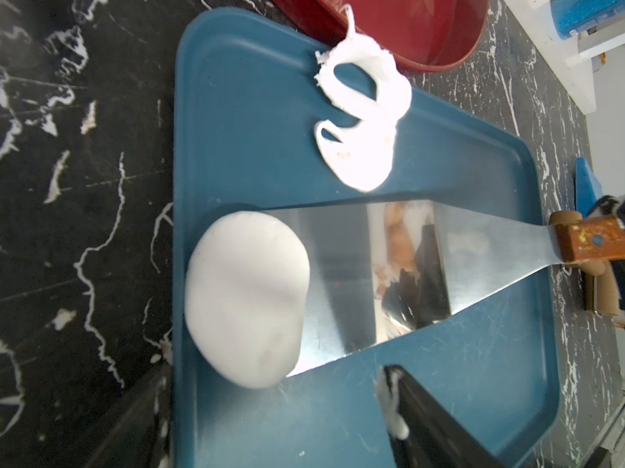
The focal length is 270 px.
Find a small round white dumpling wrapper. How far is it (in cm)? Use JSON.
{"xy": [249, 264], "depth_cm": 11.6}
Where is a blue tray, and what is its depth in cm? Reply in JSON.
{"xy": [251, 103], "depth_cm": 13.4}
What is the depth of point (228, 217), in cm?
11.8
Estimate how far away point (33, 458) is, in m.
0.086
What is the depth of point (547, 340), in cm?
28.6
